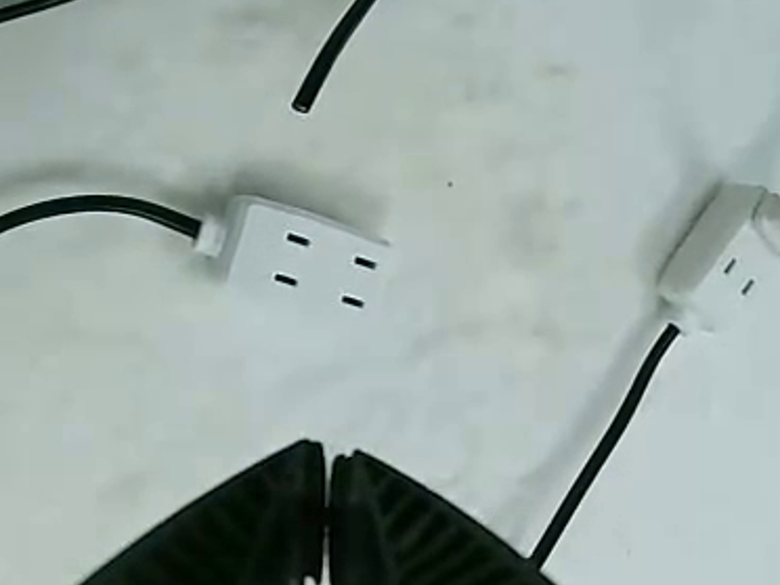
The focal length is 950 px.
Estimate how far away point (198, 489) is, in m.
0.28
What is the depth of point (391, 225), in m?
0.29
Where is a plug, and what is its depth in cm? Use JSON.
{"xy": [292, 256], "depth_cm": 26.2}
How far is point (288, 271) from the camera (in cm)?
26.2
